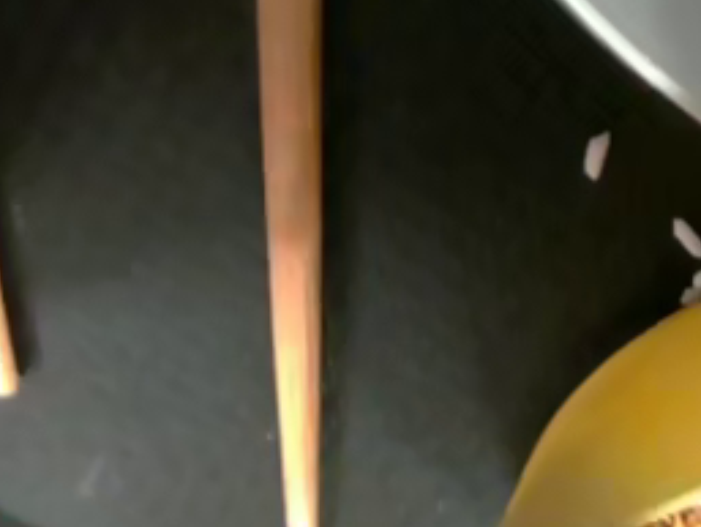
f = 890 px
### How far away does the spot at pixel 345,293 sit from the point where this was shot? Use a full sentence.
The camera depth at the spot at pixel 345,293 is 4.9 inches.

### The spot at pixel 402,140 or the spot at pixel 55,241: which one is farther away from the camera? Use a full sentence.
Between the spot at pixel 402,140 and the spot at pixel 55,241, the object deeper in the scene is the spot at pixel 55,241.

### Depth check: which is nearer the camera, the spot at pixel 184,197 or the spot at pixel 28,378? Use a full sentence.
Comparing how far the spot at pixel 184,197 and the spot at pixel 28,378 are from the camera, the nearer is the spot at pixel 184,197.

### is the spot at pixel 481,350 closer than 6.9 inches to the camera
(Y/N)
Y.

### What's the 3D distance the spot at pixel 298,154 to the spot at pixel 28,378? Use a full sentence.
Measured in 3D, the distance from the spot at pixel 298,154 to the spot at pixel 28,378 is 2.5 inches.

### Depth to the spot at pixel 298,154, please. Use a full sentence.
The spot at pixel 298,154 sits 4.4 inches from the camera.

